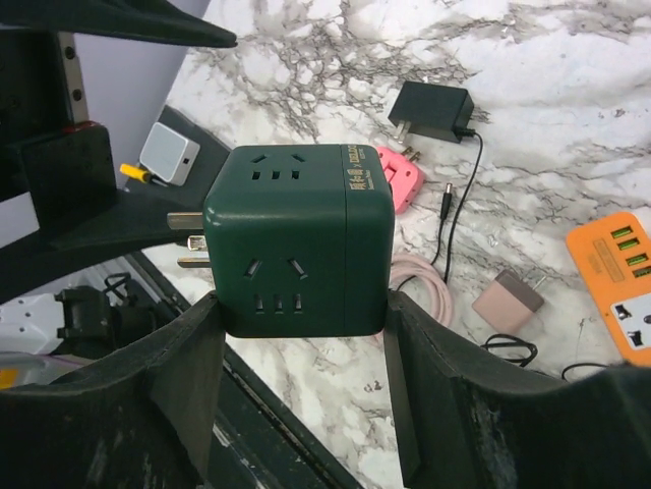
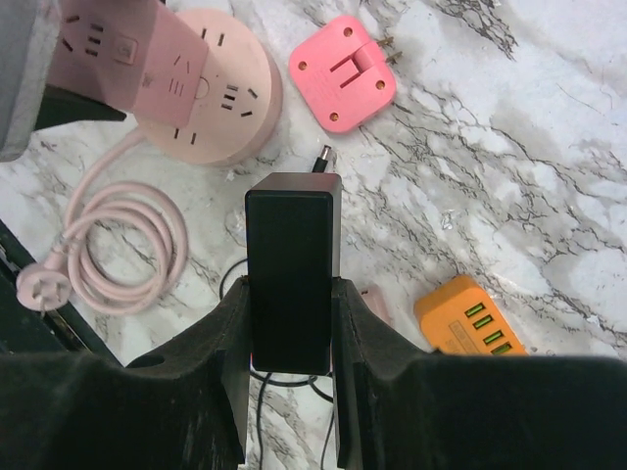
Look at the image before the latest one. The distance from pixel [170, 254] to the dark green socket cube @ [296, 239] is 22.3 inches.
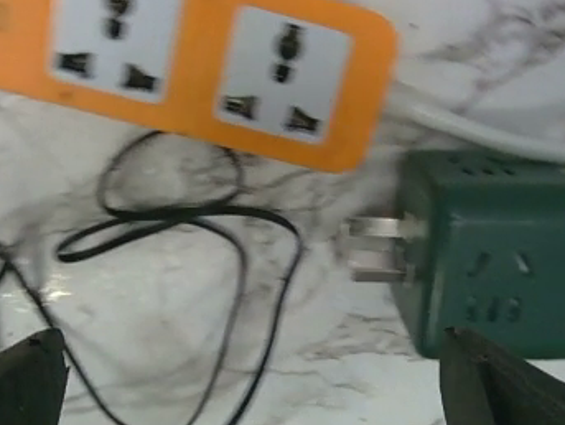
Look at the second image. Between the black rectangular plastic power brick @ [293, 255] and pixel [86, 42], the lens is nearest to the black rectangular plastic power brick @ [293, 255].
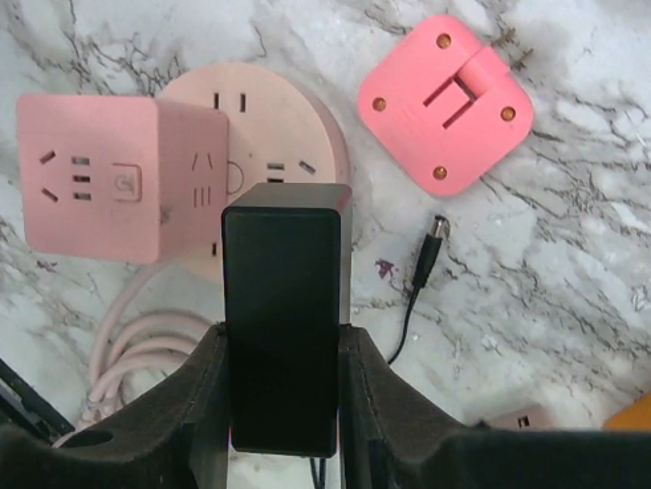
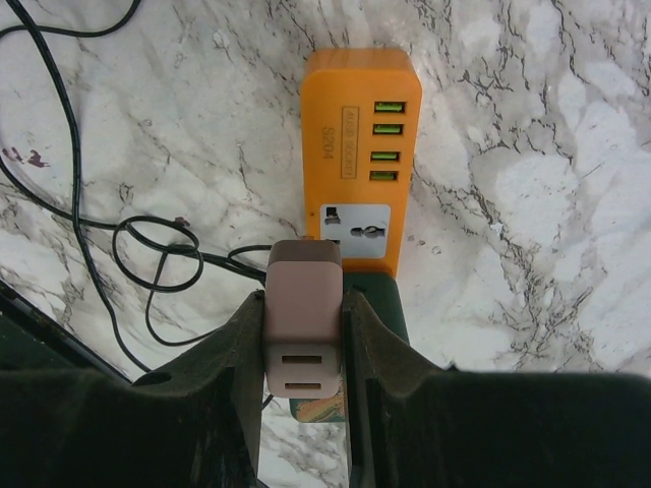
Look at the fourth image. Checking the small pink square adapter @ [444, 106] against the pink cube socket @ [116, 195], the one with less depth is the pink cube socket.
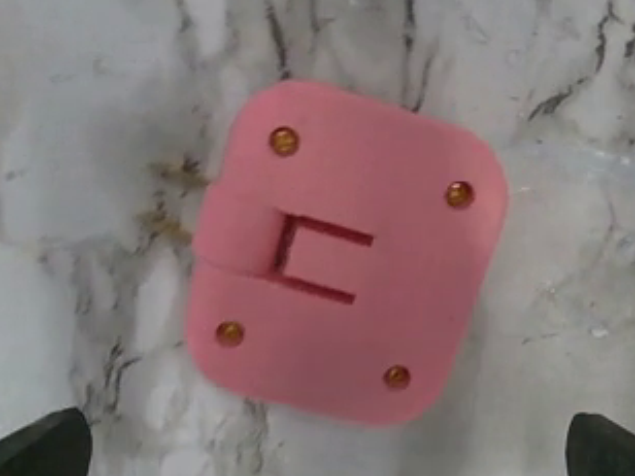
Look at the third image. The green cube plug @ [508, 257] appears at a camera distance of 7.3 inches.
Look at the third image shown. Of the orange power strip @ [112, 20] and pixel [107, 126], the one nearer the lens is the orange power strip @ [112, 20].
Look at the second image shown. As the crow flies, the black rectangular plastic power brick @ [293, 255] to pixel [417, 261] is 6.7 inches.
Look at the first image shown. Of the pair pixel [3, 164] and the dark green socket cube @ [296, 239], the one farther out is pixel [3, 164].
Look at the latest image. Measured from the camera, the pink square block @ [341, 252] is 6.4 inches away.
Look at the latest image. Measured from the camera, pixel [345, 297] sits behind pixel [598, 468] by 1.5 inches.
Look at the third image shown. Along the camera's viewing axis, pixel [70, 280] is 9.7 inches out.
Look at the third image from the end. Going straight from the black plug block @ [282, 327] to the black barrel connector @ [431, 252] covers 5.1 inches.
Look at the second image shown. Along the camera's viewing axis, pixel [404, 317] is 11.2 inches out.
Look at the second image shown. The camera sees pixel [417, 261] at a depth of 11.0 inches.
